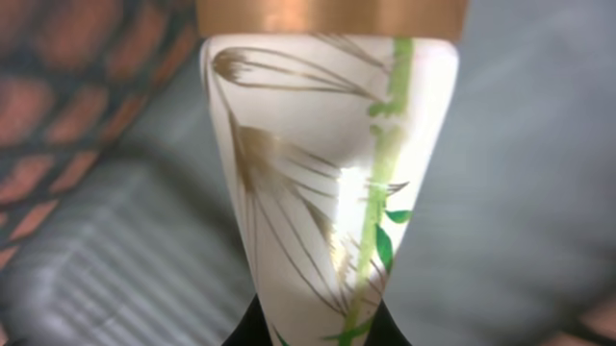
At what distance from the camera does point (588, 210) appear?
About 0.147 m.

the depth at point (565, 190)?
About 0.146 m.

Report the depth value at point (514, 53).
About 0.133 m.

Looking at this photo, what's the depth of point (516, 156)?
About 0.144 m.

Estimate the distance between the camera and point (591, 118).
About 0.137 m.

Along the viewing direction, how far away is point (494, 137)?
About 0.143 m.

Can you tell if point (60, 167) is more than 0.099 m away from the camera? Write 1 for yes and 0 for no.
1

I'd like to know the distance between point (591, 118) and point (494, 137).
About 0.041 m.

